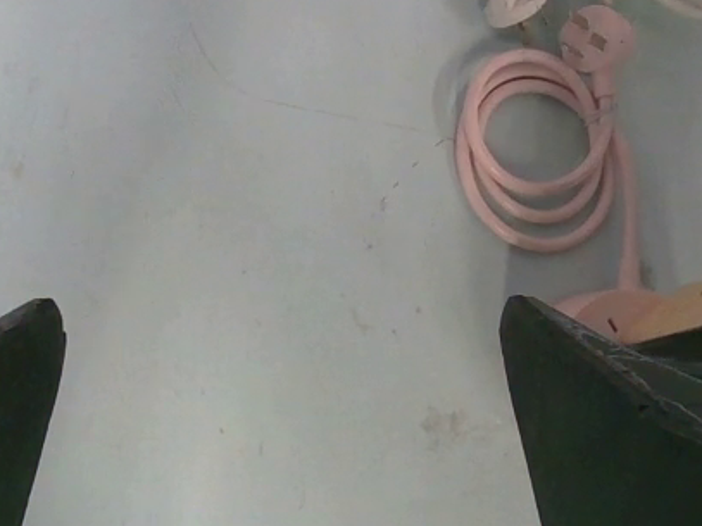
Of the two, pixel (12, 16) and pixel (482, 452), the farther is pixel (482, 452).
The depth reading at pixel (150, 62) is 34.1 centimeters.
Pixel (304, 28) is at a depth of 37.1 centimeters.
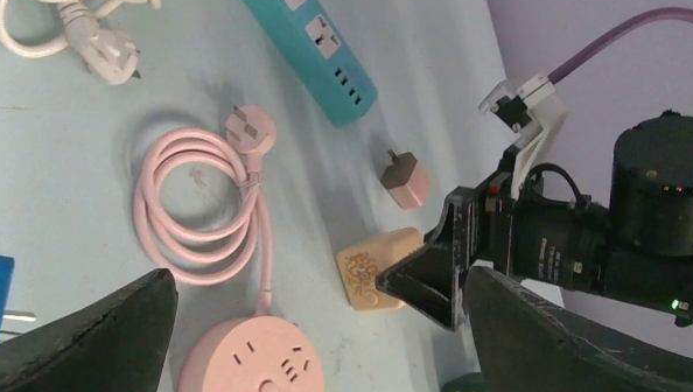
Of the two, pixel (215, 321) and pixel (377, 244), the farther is pixel (377, 244).
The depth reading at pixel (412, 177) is 50.7 centimeters.
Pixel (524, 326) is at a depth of 10.3 centimeters.
